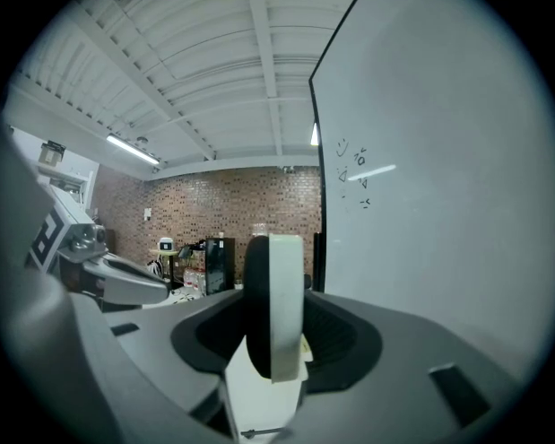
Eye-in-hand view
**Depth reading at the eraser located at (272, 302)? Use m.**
0.08m

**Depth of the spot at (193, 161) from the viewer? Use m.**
2.79m

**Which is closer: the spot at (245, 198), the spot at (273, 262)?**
the spot at (273, 262)

